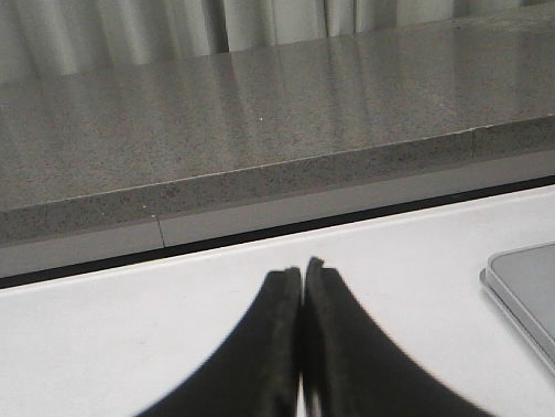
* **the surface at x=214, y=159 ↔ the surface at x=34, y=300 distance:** 24 centimetres
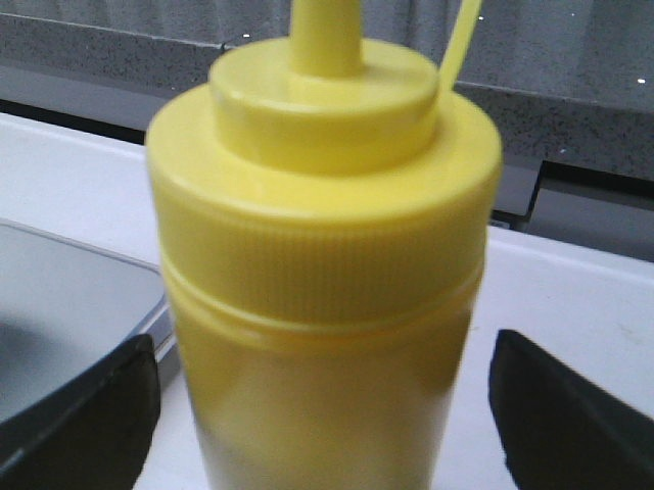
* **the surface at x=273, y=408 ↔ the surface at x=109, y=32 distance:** 39 centimetres
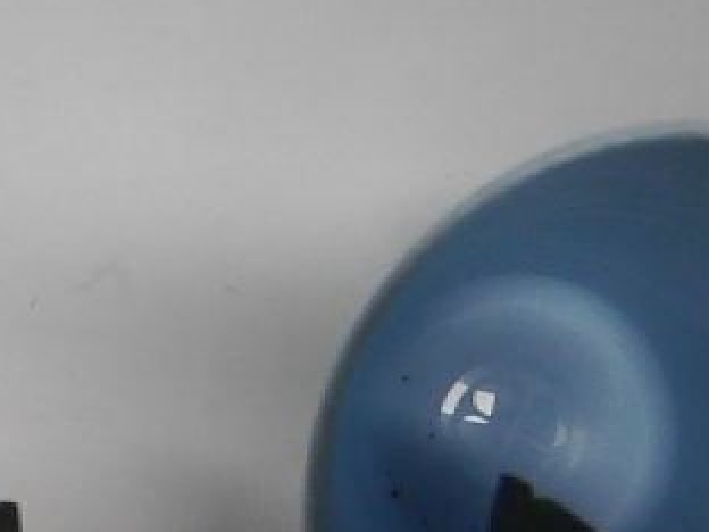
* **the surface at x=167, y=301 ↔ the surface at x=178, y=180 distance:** 2 centimetres
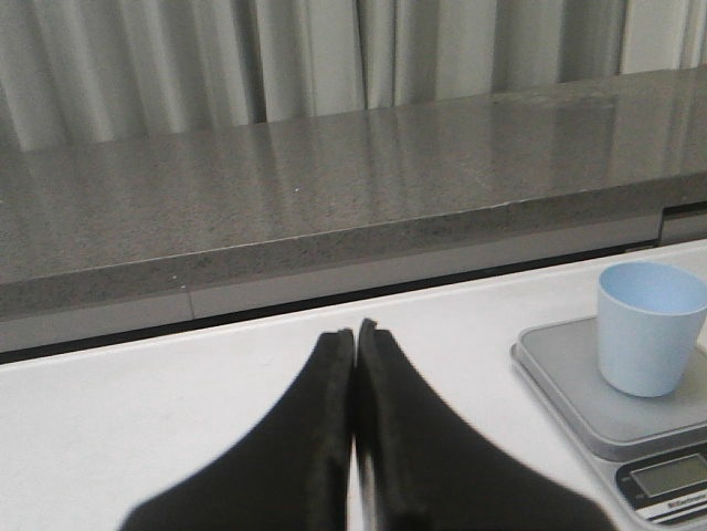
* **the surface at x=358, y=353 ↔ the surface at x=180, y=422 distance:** 43 centimetres
